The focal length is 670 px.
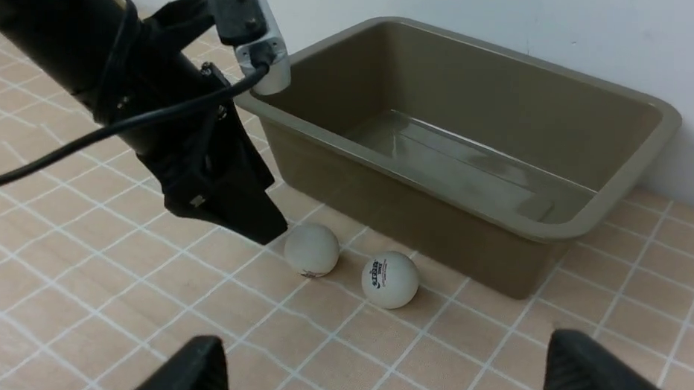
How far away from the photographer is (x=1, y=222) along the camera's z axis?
553 millimetres

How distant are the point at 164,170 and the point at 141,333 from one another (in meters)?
0.134

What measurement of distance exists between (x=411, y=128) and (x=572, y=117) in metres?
0.161

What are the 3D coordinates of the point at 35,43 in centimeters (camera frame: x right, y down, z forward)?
(-15.4, -7.5, 34.3)

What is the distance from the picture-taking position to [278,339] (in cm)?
45.3

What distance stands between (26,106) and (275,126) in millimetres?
348

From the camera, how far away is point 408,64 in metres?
0.669

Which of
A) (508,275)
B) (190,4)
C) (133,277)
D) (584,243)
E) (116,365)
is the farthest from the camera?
(584,243)

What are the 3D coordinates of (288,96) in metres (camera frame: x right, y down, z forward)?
(-0.051, -0.087, 0.595)

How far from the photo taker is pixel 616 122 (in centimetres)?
56.2

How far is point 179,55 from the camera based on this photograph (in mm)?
388

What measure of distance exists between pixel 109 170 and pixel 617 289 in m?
0.440

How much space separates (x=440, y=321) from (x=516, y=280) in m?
0.060

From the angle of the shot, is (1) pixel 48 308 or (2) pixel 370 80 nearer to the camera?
(1) pixel 48 308

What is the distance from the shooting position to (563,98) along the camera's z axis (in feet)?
1.914

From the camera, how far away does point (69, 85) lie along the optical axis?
36.5 cm

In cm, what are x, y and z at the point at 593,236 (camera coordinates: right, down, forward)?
(20.2, 3.4, 54.8)

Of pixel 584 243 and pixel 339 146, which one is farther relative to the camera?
pixel 584 243

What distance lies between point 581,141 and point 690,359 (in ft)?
0.704

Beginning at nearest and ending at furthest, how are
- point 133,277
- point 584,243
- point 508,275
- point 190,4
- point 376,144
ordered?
point 190,4
point 508,275
point 133,277
point 584,243
point 376,144

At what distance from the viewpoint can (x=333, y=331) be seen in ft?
1.504

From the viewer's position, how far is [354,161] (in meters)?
0.477

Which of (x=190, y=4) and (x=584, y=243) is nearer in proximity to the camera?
(x=190, y=4)
